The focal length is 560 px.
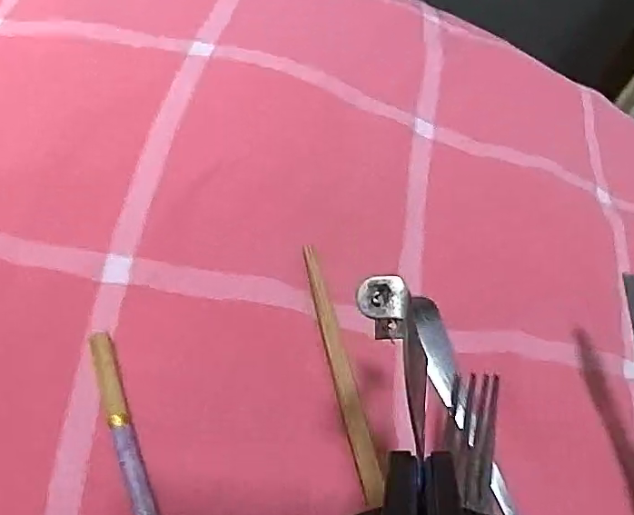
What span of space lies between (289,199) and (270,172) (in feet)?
0.044

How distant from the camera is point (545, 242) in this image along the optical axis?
234 millimetres

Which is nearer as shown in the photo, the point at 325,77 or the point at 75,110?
the point at 75,110

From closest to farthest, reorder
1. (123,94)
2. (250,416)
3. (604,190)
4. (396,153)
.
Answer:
1. (250,416)
2. (123,94)
3. (396,153)
4. (604,190)

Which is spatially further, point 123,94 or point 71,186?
point 123,94

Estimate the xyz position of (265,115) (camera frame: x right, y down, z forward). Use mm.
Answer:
(-22, -57, 220)

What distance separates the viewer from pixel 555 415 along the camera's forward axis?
0.186 metres

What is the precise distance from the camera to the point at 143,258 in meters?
0.183

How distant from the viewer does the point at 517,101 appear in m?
0.282

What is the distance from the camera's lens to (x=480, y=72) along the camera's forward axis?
0.284 meters

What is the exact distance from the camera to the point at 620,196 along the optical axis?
0.270 meters

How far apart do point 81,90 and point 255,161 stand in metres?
0.080

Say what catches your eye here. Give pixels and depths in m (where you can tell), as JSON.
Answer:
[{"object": "pink checked cloth", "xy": [154, 166], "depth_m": 0.198}, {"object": "peeler", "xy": [418, 384]}, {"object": "fork", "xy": [474, 430], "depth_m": 0.172}]

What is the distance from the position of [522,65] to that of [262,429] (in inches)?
10.26

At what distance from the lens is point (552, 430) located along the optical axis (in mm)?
182

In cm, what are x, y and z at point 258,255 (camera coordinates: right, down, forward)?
(-2.0, -0.1, 19.3)

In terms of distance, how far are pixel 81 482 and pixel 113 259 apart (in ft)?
0.239

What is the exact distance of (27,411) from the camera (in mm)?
149
